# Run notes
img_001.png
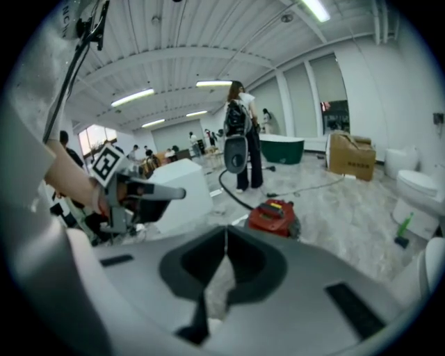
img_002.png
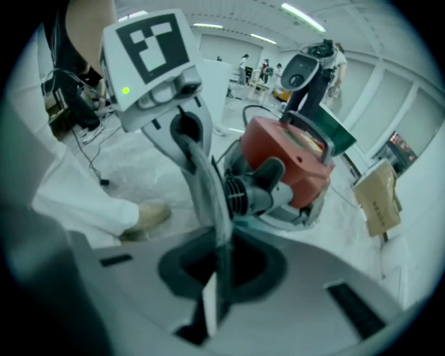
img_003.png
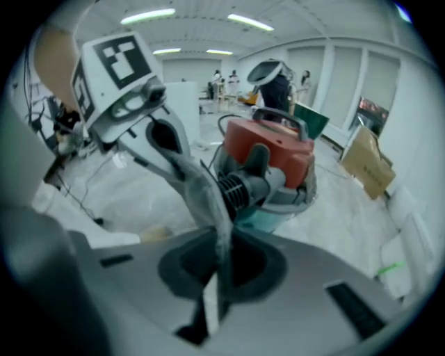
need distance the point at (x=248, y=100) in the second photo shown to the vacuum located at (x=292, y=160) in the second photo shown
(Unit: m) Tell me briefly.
approx 2.68 meters
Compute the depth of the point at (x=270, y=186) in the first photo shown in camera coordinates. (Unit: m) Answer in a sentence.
That's 1.51 meters.
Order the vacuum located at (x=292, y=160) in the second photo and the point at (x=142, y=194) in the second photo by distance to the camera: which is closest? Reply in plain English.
The vacuum located at (x=292, y=160) in the second photo, it seems.
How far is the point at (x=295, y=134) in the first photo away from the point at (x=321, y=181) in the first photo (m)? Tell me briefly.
roughly 2.31 meters
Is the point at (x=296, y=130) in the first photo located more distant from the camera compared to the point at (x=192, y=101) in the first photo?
No.
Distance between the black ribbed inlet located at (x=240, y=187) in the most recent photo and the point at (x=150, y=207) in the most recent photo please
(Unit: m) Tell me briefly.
Somewhere around 0.57 meters.
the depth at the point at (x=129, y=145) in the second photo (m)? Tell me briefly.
0.65 meters from the camera.
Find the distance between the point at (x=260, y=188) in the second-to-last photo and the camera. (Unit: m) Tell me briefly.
Maybe 0.13 meters.
